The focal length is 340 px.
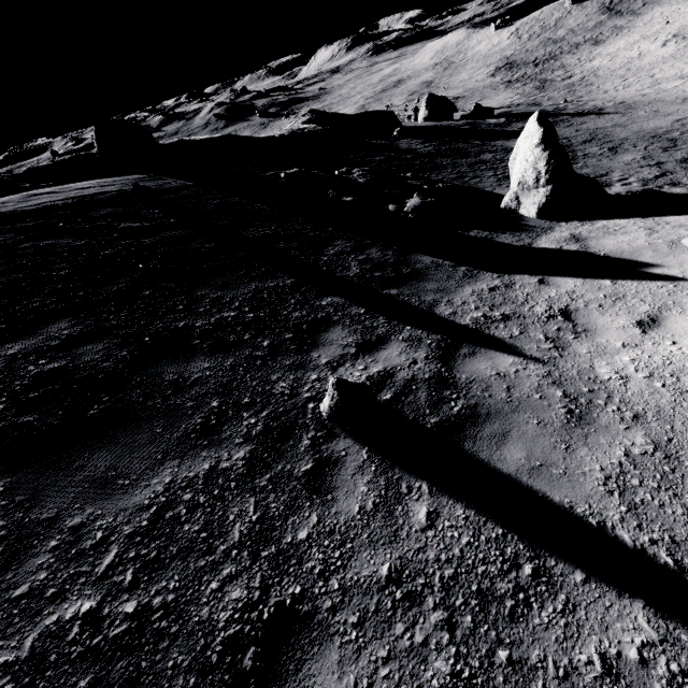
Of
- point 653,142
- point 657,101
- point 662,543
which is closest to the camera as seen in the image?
point 662,543

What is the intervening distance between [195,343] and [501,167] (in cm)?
1751

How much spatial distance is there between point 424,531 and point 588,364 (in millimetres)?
3387

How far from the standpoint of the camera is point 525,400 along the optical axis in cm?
416

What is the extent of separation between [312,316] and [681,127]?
94.1 ft

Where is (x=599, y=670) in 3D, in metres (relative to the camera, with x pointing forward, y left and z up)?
(2.21, -1.64, -2.09)

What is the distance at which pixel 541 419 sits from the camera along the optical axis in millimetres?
3906

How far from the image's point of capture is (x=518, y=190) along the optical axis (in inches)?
427

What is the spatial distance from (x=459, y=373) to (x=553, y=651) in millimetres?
2860

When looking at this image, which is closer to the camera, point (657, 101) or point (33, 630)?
point (33, 630)

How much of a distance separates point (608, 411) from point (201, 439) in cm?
463

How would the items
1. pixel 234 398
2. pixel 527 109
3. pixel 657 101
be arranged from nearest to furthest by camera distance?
pixel 234 398
pixel 657 101
pixel 527 109

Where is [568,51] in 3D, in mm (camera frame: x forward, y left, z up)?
(74562, -48582, 63495)

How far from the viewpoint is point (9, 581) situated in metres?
2.63

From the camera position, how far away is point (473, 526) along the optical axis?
117 inches

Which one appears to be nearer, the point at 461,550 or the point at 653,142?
the point at 461,550

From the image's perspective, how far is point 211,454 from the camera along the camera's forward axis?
3.63 meters

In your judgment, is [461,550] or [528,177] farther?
[528,177]

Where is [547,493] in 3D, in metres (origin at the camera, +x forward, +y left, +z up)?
(3.19, -1.89, -1.39)

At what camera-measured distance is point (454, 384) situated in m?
4.45

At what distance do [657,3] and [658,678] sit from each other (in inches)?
4963

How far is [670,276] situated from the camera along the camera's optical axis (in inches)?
241

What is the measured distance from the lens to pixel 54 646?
2336 mm
